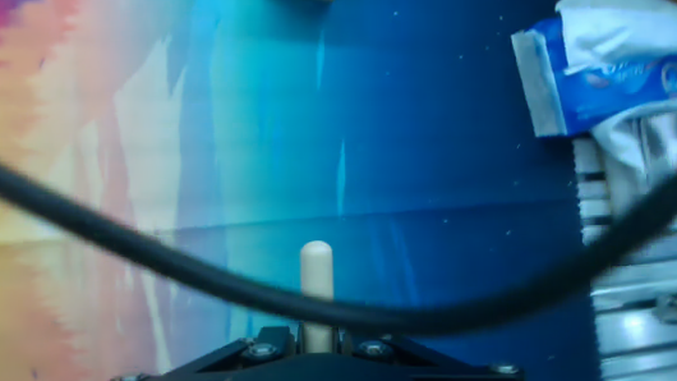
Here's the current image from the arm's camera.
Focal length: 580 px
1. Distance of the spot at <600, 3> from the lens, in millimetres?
494
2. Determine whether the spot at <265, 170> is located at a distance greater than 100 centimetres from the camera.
no
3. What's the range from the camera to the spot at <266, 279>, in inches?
17.0
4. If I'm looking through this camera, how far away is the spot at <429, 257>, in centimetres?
47.3
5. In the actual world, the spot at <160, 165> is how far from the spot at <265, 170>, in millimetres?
76
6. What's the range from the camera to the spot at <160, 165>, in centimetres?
41.5
